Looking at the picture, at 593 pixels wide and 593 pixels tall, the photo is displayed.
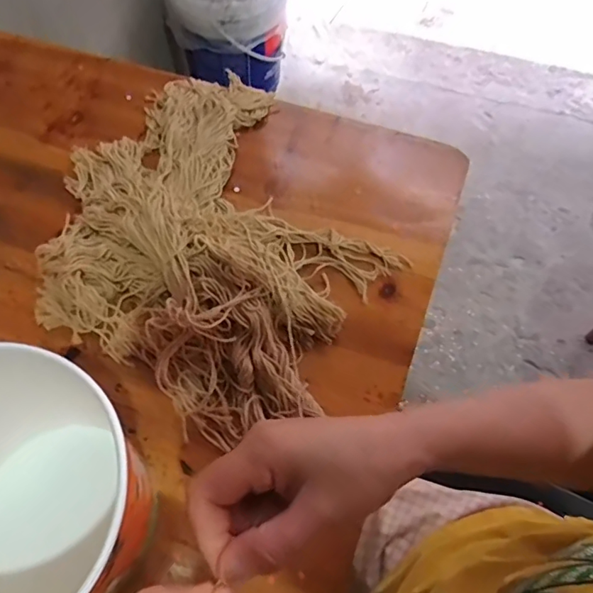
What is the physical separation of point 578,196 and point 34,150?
1.333m

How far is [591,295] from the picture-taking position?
117.6 cm

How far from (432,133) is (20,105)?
1186 millimetres

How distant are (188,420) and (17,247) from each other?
0.801 feet

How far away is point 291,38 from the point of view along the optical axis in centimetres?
162.1

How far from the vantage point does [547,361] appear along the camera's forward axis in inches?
44.16

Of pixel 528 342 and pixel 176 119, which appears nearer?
pixel 176 119

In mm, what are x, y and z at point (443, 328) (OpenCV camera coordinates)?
(346, 74, 1171)

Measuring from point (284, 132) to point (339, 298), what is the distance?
0.200m

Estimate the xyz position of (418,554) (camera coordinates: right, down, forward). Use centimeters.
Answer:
(11.0, 23.1, 44.7)

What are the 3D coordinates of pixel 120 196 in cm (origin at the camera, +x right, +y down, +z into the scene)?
(-15.9, -9.1, 45.2)

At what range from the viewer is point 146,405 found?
0.400 m

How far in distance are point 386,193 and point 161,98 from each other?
27.1 centimetres

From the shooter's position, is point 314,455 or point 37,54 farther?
point 37,54

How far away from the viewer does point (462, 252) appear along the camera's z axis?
1232mm

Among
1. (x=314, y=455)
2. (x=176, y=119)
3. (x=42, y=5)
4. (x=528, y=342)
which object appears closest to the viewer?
(x=314, y=455)

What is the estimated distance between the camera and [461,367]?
112.9 centimetres

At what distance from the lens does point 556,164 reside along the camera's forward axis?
4.526 ft

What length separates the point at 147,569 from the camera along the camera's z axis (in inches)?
13.71

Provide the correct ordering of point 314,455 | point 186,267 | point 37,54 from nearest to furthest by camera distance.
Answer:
point 314,455 → point 186,267 → point 37,54

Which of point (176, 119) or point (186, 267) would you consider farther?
point (176, 119)

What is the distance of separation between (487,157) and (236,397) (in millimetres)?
1251

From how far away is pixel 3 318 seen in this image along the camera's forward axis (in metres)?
0.438
